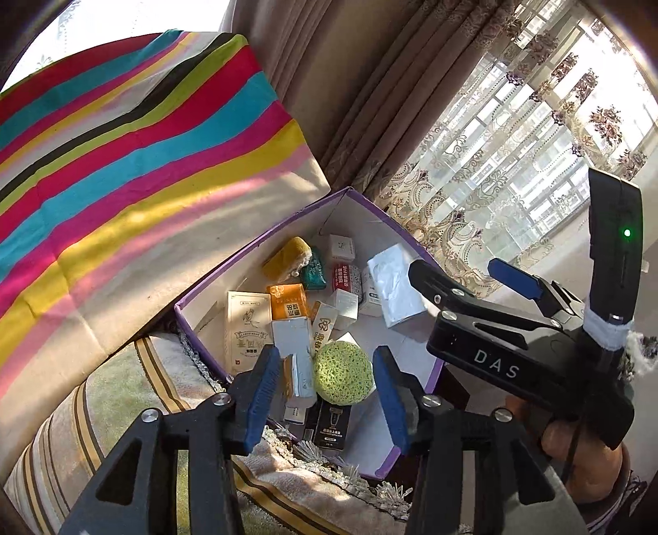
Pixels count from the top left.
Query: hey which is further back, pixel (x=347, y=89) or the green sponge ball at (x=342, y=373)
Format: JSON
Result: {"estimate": "pixel (x=347, y=89)"}
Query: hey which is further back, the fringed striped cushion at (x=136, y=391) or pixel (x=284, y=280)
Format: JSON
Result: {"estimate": "pixel (x=284, y=280)"}
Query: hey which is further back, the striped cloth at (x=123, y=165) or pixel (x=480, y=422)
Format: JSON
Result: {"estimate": "striped cloth at (x=123, y=165)"}
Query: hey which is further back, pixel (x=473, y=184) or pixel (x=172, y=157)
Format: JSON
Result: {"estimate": "pixel (x=473, y=184)"}
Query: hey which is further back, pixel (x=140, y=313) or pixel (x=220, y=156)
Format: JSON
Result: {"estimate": "pixel (x=220, y=156)"}
